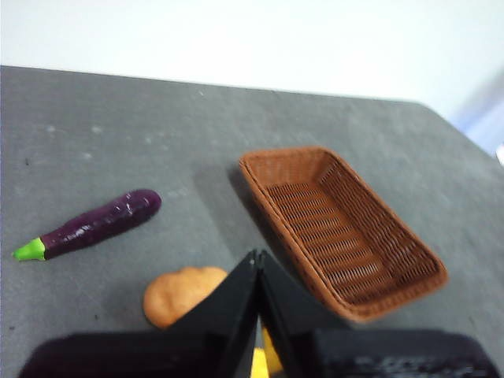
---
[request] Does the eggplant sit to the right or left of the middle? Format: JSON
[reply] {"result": "left"}
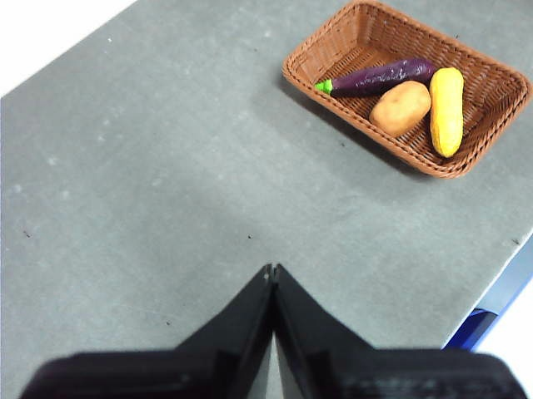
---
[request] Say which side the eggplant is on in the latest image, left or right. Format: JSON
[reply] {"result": "right"}
